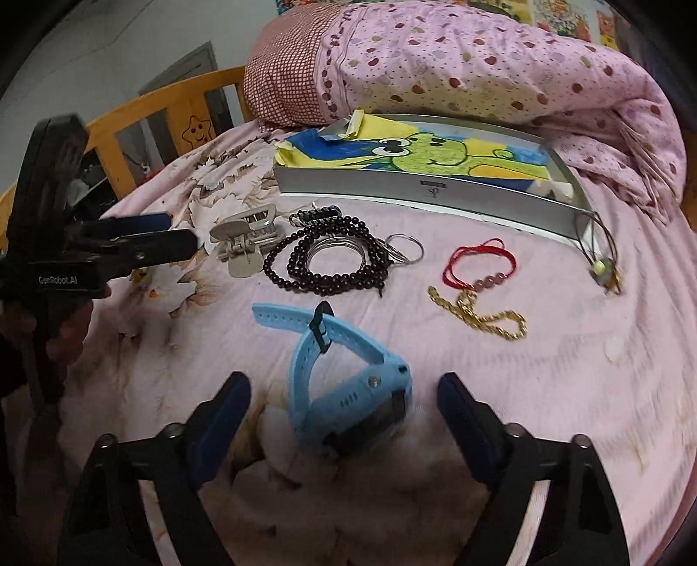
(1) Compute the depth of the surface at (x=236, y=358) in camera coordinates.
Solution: Roughly 15.1 centimetres
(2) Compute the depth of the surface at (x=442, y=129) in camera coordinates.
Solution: Roughly 35.5 centimetres
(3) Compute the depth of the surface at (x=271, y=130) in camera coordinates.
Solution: Roughly 50.4 centimetres
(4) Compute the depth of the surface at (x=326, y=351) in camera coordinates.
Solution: Roughly 14.8 centimetres
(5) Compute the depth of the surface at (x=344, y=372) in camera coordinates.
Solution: Roughly 13.9 centimetres
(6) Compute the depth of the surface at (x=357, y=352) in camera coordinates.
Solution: Roughly 14.2 centimetres
